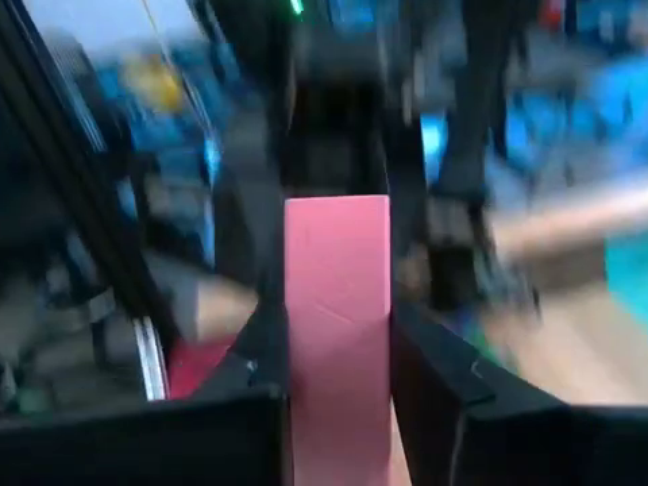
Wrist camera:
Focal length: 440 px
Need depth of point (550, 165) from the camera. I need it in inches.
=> 96.0 inches.
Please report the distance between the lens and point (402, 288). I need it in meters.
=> 0.591 meters.
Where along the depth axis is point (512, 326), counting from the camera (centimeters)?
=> 53.7 centimeters.
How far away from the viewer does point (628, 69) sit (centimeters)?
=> 277.4 centimeters.
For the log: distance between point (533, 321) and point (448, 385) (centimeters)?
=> 53.1 centimeters.
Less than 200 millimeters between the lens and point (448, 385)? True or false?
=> True.
